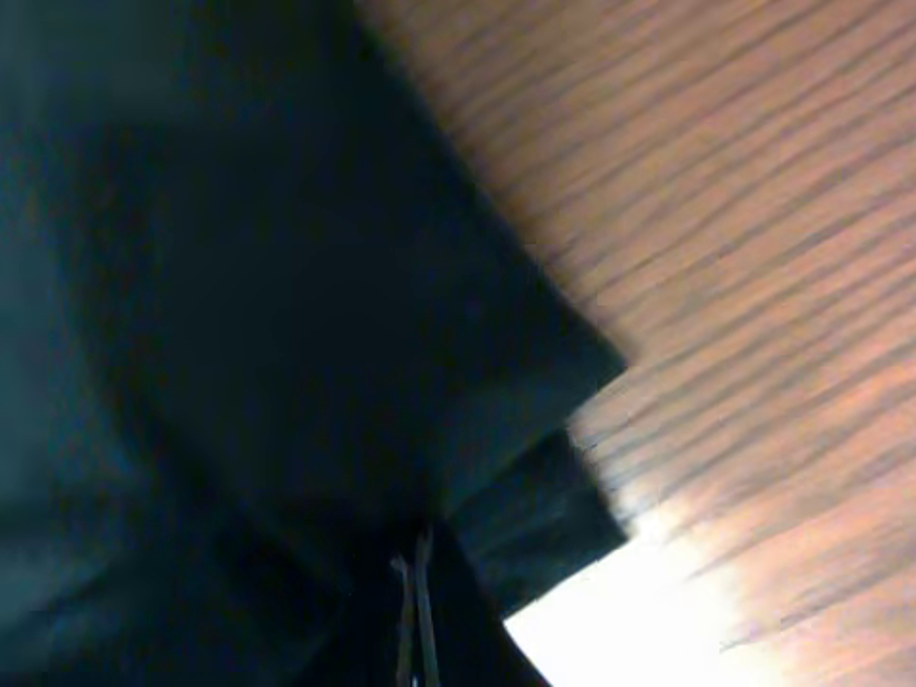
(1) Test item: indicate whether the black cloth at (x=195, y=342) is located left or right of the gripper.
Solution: Left.
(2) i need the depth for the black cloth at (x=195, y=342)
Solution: 10.3 cm.
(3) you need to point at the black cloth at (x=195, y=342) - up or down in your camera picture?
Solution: Up.
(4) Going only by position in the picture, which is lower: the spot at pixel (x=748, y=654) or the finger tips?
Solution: The spot at pixel (x=748, y=654).
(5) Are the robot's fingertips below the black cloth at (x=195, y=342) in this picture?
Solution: Yes.
